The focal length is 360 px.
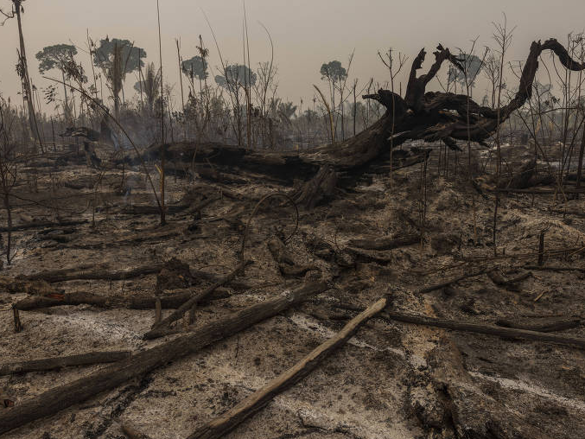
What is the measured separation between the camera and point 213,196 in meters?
6.34

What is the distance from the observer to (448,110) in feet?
18.6

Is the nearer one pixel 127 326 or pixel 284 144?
pixel 127 326

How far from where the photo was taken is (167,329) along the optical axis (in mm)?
2519

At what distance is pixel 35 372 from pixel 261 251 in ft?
8.06

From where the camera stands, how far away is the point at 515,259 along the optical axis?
377 centimetres

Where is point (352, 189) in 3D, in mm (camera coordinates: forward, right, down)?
(6273, 1055, -520)

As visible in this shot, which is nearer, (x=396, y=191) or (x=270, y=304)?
(x=270, y=304)

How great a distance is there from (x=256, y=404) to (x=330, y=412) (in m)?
0.39

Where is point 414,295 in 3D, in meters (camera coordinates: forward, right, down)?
(3.18, 1.08, 0.67)

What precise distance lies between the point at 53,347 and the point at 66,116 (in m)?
18.2

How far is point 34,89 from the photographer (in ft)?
48.5

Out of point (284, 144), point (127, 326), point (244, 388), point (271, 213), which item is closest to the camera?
point (244, 388)

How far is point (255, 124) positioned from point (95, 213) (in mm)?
5384

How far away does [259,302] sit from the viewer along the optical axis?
10.0 feet

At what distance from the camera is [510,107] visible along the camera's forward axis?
5.29 m

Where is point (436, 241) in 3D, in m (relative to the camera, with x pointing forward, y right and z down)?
(4.27, 1.71, 0.26)

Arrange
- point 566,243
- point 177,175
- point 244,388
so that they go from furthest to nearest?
point 177,175 → point 566,243 → point 244,388

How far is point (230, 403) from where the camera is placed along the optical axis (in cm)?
192

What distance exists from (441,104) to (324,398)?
4.97 meters

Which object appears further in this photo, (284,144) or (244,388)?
(284,144)

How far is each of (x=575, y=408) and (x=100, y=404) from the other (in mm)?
2448

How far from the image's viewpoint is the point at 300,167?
263 inches
